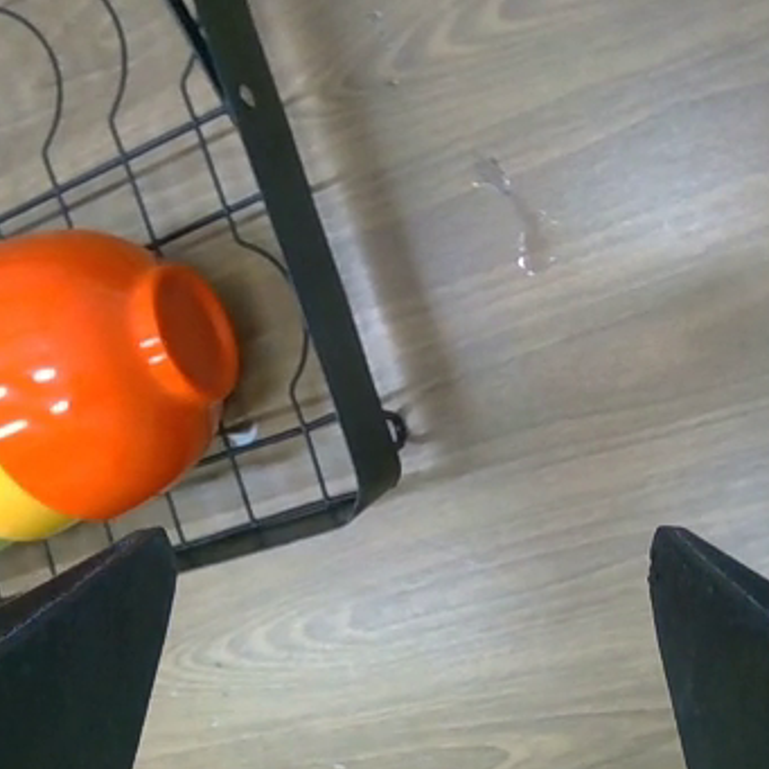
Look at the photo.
### On screen, must the orange bowl near (x=93, y=350) move down or up to reach the rack near (x=43, y=84)? Answer in JSON.
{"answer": "up"}

### Sideways direction to move the gripper away from the rack near (x=43, y=84)? Answer in JSON.
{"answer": "right"}

### Does the orange bowl near (x=93, y=350) have to be shifted right or left in the frame to come in line with the gripper? Answer in JSON.
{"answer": "right"}

